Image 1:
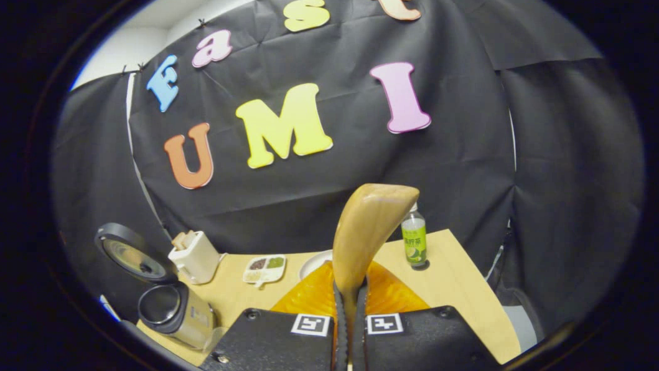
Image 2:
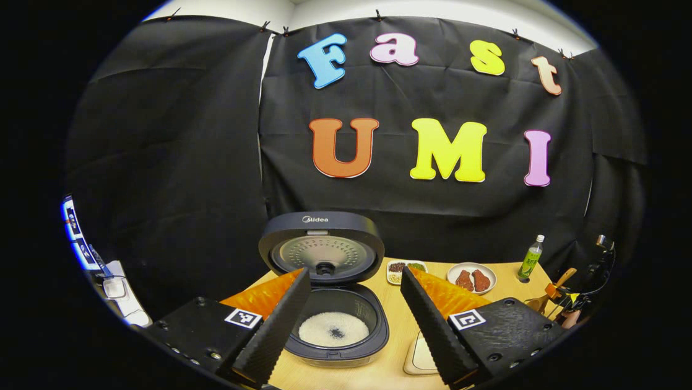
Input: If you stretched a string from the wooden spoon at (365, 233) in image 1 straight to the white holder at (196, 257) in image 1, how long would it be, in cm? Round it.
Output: 74 cm
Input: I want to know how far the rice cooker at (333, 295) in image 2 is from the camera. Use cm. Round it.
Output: 41 cm
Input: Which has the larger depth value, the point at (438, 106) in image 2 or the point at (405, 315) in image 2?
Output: the point at (438, 106) in image 2
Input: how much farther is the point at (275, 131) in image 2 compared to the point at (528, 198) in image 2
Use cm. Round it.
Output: 30 cm
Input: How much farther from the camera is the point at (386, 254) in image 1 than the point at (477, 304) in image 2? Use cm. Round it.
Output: 48 cm
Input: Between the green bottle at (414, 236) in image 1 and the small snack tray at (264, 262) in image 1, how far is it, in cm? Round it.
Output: 52 cm
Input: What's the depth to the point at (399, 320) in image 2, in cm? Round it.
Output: 41 cm
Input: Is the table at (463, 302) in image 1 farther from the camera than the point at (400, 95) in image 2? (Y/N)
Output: N
